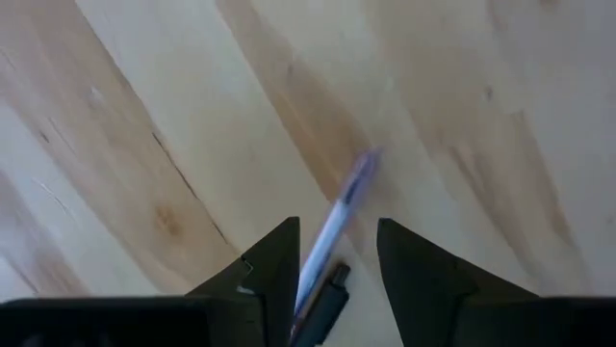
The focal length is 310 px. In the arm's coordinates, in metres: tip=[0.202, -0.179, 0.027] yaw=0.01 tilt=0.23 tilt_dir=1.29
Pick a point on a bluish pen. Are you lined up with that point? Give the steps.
Bluish pen: at (336, 217)
Going straight down, the gripper lands at: (329, 212)
Error right in the picture ≈ 0.002 m
Error up in the picture ≈ -0.003 m
Picture right, in the arm's axes = (cos(yaw), sin(yaw)) = (cos(0.01), sin(0.01)) = (1.000, 0.010)
Picture up, in the arm's axes = (-sin(yaw), cos(yaw)) = (-0.010, 1.000)
Move = error right × picture right + error up × picture up = 0.002 × (1.000, 0.010) + (-0.003) × (-0.010, 1.000) = (0.002, -0.003) m
Goal = tip + move = (0.202, -0.179) + (0.002, -0.003) = (0.204, -0.182) m
Length of the move = √(0.002² + (-0.003)²) = 0.004 m
Lined up (within 0.02 m)? 0.004 < 0.02, so yes
